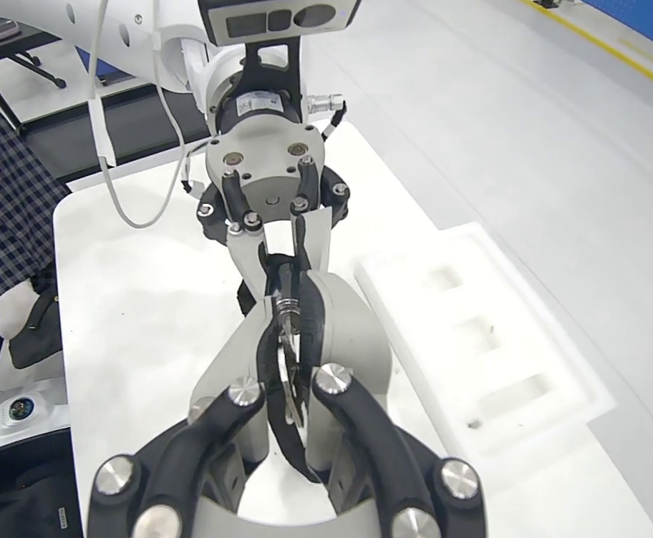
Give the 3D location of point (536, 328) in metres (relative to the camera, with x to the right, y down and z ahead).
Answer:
(0.278, 0.079, 0.459)

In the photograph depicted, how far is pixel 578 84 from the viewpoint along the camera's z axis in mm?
2000

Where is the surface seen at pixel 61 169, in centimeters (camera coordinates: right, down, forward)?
(-72.9, -27.8, 89.2)

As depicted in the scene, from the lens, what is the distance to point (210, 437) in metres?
0.071

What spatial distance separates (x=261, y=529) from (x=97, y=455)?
448 mm

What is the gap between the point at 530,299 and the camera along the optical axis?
1.575 feet

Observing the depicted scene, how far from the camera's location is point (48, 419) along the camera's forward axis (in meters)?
0.588

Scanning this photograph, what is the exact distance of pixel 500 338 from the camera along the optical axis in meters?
0.455

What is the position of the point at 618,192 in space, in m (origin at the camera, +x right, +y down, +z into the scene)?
(1.264, -0.332, 1.519)

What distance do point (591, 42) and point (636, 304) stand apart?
2094 millimetres

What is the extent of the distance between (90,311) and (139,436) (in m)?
0.205

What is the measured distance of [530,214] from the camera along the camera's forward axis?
1422 millimetres

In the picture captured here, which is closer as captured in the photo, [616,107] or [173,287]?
[173,287]

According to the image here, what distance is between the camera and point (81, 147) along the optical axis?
941 mm

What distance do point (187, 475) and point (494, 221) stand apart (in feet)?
4.975

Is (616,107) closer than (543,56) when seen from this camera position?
Yes

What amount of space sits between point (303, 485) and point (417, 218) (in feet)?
1.443

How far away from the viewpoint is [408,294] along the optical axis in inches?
18.88

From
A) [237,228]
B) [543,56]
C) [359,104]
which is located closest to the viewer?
[237,228]

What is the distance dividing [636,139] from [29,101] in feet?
10.479

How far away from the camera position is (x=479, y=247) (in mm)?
526

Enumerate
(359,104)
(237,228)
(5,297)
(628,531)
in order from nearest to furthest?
(237,228), (628,531), (5,297), (359,104)

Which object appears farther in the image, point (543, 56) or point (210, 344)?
point (543, 56)
